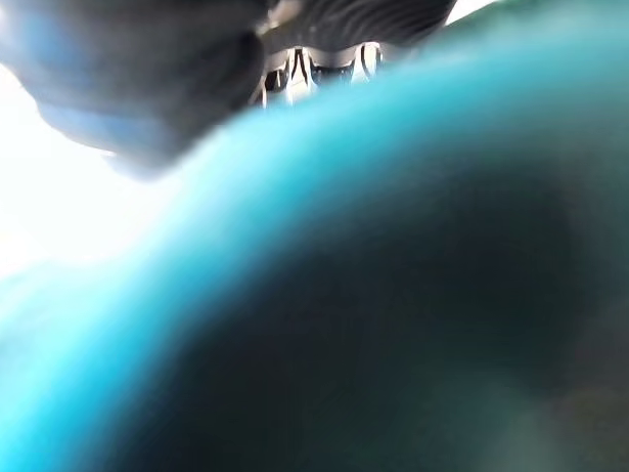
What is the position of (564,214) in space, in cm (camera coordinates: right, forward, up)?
(3.1, 4.3, 0.3)

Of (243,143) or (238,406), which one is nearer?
(238,406)

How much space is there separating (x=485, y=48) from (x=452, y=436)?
5.7cm

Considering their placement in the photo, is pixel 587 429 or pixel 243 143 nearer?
pixel 587 429

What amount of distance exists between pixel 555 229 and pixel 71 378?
0.064 m

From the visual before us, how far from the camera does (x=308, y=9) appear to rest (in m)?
0.070

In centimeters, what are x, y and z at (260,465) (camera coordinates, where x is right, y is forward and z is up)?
(-0.6, 3.7, -2.7)

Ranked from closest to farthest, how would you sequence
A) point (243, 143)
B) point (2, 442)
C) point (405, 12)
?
1. point (2, 442)
2. point (243, 143)
3. point (405, 12)

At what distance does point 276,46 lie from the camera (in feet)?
0.235

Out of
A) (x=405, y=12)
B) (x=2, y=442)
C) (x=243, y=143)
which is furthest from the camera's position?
(x=405, y=12)

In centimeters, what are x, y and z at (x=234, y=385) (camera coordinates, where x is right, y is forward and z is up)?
(-1.0, 3.9, -1.9)

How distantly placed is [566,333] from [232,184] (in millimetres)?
49

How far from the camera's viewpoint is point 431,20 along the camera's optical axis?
0.077m

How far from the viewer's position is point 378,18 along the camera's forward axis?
73mm

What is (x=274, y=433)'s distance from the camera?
38 millimetres

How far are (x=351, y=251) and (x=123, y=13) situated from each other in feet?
0.155

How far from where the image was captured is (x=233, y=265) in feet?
0.146

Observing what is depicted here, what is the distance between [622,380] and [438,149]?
0.117ft

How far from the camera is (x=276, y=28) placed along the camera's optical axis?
0.223 feet

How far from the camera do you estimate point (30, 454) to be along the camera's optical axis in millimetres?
34

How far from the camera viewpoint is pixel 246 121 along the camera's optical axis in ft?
0.204

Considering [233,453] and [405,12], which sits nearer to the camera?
[233,453]
